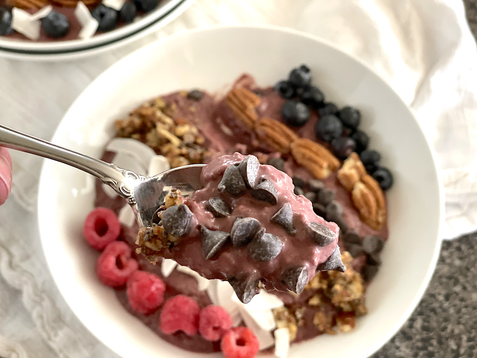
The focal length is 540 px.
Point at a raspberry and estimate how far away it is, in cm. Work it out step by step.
Position in the image: (115, 264)
Opposite edges: (108, 285), (123, 242)
Apparent span = sqrt((123 - 108)^2 + (285 - 242)^2) = 46 px
Real span: about 2.0 cm
Distance = focal length * real span / apparent span = 540 * 2.0 / 46 = 23.5 cm
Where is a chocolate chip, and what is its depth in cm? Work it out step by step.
Position in the image: (177, 220)
Opposite edges: (175, 236), (180, 203)
Apparent span = sqrt((180 - 175)^2 + (236 - 203)^2) = 33 px
Real span: about 1.1 cm
Distance = focal length * real span / apparent span = 540 * 1.1 / 33 = 18.0 cm
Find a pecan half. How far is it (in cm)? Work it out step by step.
Position in the image: (275, 134)
Opposite edges: (255, 121), (290, 144)
Apparent span = sqrt((290 - 255)^2 + (144 - 121)^2) = 42 px
Real span: about 2.0 cm
Distance = focal length * real span / apparent span = 540 * 2.0 / 42 = 25.7 cm
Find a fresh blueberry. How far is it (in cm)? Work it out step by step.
Position in the image: (328, 127)
Opposite edges: (316, 135), (339, 121)
Apparent span = sqrt((339 - 316)^2 + (135 - 121)^2) = 27 px
Real span: about 1.4 cm
Distance = focal length * real span / apparent span = 540 * 1.4 / 27 = 28.0 cm
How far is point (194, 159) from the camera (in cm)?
25.7
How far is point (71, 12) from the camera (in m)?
0.262
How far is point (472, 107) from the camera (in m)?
0.273
